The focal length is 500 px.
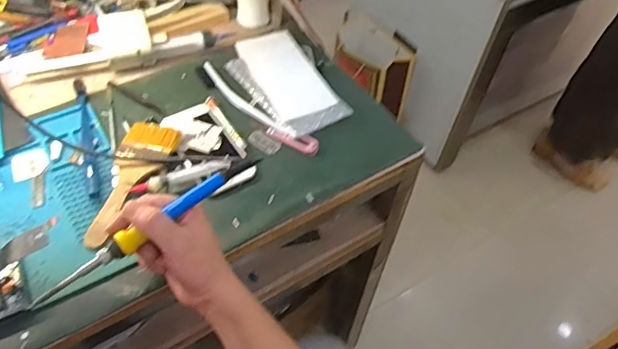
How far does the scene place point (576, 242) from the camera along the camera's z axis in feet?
4.305

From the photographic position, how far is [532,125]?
169.8 centimetres

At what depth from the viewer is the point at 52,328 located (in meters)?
0.458

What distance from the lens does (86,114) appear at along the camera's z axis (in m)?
0.619

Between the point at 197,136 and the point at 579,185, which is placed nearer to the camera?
the point at 197,136

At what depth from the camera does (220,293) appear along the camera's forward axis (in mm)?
446

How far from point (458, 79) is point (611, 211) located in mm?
607

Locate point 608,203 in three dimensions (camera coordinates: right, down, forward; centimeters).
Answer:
(89.3, 8.6, 149.6)

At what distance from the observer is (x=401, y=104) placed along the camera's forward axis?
1.553 metres

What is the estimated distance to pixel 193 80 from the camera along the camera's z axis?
2.237ft

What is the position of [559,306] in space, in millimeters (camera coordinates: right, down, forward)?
(594, 312, 1191)

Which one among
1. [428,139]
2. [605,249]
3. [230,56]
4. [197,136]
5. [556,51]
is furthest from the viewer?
[556,51]

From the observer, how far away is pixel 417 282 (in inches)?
53.82

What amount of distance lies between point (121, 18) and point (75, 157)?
210 millimetres

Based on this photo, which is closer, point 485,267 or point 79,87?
point 79,87

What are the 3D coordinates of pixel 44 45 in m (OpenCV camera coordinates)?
(-0.363, -0.176, 0.689)

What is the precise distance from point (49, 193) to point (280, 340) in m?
0.304

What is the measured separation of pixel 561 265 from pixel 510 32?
582mm

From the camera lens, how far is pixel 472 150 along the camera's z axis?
5.408 feet

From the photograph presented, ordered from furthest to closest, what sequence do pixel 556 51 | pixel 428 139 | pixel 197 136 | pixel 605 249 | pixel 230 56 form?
pixel 556 51, pixel 428 139, pixel 605 249, pixel 230 56, pixel 197 136

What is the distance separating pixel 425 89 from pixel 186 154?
1.019m

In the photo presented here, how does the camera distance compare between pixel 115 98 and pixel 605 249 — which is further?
pixel 605 249

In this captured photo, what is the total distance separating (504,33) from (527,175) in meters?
0.569
